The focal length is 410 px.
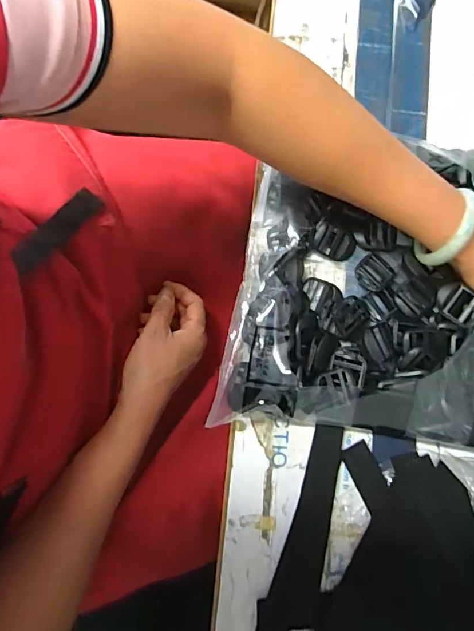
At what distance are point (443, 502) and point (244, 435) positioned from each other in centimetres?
16.6

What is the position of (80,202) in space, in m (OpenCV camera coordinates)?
(-0.142, -0.114, 0.415)

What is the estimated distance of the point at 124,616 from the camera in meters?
0.75

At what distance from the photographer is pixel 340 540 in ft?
1.19

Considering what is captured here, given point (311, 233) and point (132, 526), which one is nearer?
point (311, 233)

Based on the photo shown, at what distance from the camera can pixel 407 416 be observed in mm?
333

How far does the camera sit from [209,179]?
457 millimetres

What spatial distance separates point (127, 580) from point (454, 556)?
0.30 m

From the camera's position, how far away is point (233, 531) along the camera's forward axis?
37.2 cm

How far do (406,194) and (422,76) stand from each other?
191 millimetres

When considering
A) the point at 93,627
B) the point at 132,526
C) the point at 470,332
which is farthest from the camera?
the point at 93,627

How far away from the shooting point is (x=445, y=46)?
14.21 inches

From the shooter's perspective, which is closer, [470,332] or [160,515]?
[470,332]

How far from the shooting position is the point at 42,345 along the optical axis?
1.274 feet

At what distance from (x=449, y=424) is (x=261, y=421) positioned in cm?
15.4

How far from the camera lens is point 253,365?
333 millimetres

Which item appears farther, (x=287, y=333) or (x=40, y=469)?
(x=40, y=469)

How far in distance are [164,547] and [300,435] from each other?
0.18 metres

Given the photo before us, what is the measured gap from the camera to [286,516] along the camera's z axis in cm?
36.7

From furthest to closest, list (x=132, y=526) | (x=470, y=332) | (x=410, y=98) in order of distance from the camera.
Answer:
(x=132, y=526), (x=410, y=98), (x=470, y=332)

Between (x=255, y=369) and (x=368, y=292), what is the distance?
124mm

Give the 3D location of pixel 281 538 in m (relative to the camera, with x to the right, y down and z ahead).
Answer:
(0.043, 0.173, 0.366)

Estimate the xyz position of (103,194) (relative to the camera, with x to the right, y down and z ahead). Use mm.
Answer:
(-128, -129, 436)
